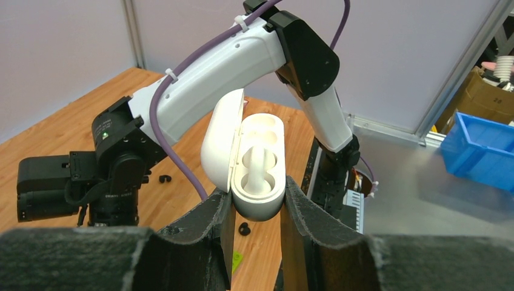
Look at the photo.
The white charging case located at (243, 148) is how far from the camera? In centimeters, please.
12.2 centimeters.

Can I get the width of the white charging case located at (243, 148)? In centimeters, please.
3.8 centimeters.

